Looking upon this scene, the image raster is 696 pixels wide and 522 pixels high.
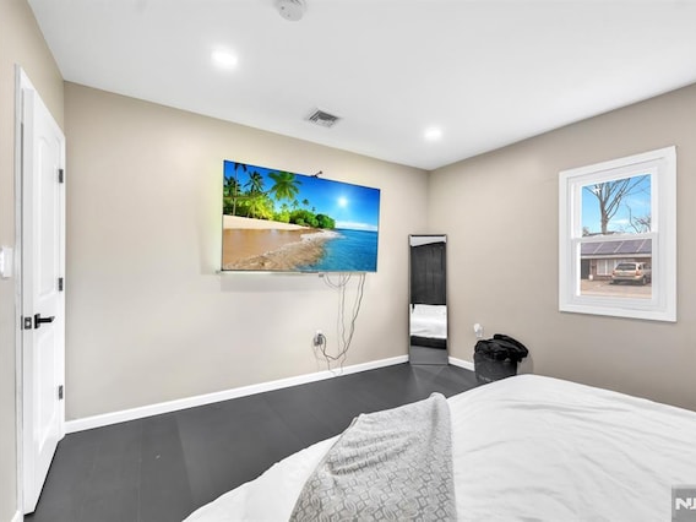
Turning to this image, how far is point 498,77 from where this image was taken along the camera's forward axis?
229cm

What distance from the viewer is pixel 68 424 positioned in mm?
2405

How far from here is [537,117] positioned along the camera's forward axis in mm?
2860

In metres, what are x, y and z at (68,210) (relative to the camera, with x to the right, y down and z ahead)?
(-2.04, -0.37, 2.44)

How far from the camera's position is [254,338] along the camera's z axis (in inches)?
125

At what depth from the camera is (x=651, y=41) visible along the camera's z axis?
1.88 meters

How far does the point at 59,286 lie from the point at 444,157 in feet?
12.6

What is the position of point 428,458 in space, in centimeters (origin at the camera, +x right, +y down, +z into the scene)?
(26, 64, 105)

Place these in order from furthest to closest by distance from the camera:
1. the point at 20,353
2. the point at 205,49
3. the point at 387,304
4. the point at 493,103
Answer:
the point at 387,304 → the point at 493,103 → the point at 205,49 → the point at 20,353

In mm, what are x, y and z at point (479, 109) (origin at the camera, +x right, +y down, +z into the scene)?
(1134, -1298, 2760)

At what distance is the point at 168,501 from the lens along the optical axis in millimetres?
1730

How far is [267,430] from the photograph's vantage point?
2.45 meters

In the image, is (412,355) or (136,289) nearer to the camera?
(136,289)

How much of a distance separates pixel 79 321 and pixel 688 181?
4.60 m

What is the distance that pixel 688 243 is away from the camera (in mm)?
2316

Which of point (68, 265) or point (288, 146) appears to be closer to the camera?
point (68, 265)

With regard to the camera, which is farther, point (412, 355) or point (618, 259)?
point (412, 355)

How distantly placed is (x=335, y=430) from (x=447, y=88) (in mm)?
2724

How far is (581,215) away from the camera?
120 inches

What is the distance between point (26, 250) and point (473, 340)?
394 cm

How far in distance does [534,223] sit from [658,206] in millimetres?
957

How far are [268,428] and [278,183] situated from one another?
2.09 metres

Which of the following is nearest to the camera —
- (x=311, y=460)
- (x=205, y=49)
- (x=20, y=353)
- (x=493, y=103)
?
(x=311, y=460)
